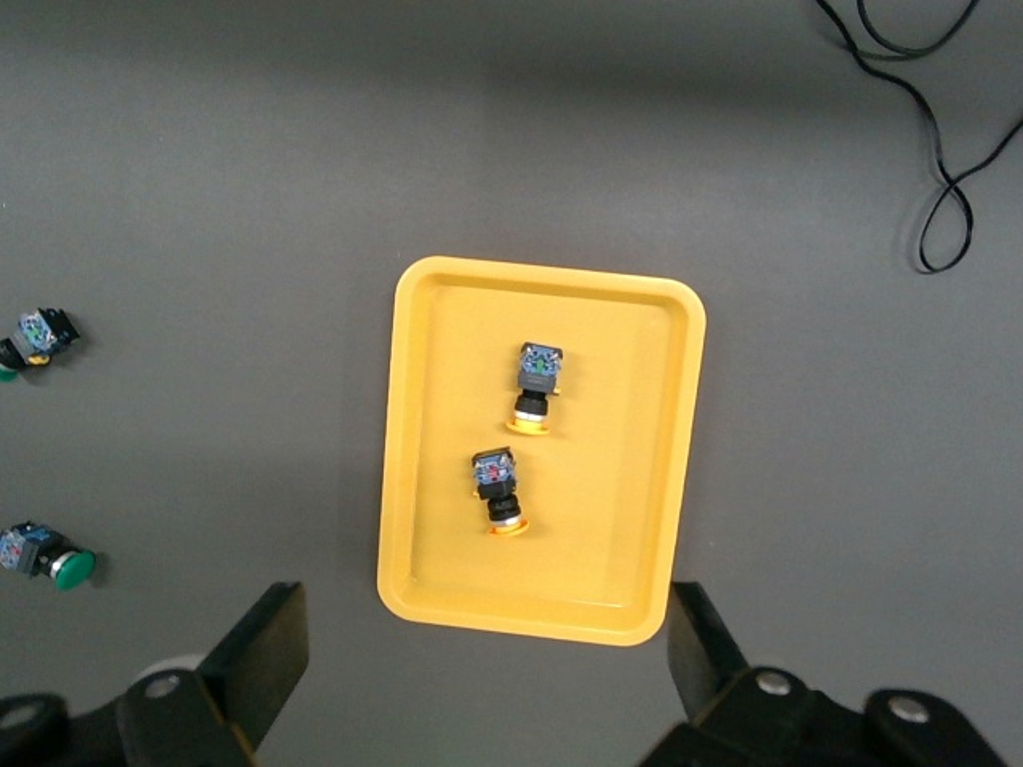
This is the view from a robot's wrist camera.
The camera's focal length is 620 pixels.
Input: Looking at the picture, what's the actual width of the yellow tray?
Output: 26.2 cm
